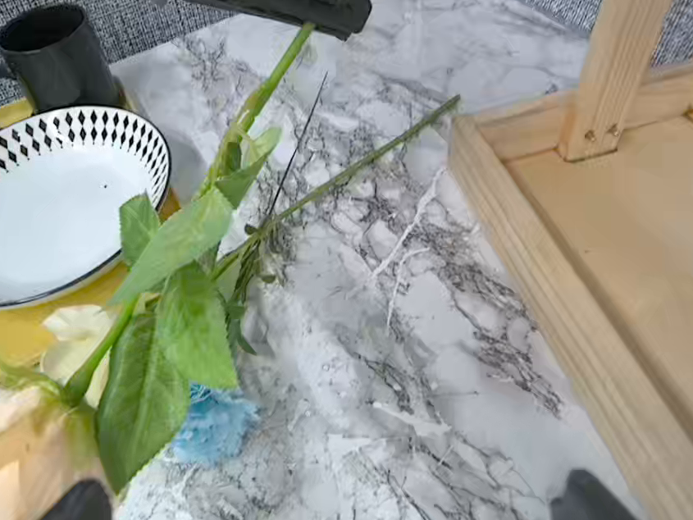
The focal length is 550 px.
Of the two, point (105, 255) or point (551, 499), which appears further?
point (105, 255)

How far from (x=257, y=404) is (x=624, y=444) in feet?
0.72

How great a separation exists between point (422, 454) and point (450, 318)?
0.10 m

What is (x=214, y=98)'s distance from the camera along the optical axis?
0.58 metres

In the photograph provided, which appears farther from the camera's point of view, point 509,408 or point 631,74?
point 631,74

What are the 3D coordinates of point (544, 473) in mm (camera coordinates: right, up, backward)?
(115, -114, -338)

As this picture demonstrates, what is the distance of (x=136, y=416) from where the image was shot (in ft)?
0.64

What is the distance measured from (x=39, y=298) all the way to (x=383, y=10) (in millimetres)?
506

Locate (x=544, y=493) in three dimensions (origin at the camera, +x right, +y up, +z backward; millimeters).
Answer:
(112, -122, -331)

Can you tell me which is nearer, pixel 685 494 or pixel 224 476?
pixel 685 494

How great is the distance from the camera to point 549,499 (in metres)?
0.33

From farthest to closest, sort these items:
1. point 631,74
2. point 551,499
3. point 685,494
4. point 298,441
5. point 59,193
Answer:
point 59,193 > point 631,74 > point 298,441 > point 551,499 > point 685,494

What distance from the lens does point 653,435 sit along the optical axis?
11.72 inches

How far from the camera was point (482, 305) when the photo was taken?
0.41 metres

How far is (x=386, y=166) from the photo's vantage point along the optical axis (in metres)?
0.51

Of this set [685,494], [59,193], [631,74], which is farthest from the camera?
[59,193]

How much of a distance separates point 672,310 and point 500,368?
5.01 inches

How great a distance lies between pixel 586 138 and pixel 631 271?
11.1 cm

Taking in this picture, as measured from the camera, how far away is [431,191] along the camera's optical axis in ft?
1.58

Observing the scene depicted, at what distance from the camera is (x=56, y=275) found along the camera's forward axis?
0.43 meters

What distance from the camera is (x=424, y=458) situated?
0.35m

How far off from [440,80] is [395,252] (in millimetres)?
230

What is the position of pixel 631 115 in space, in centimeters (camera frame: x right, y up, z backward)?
(24.7, 11.9, -47.6)
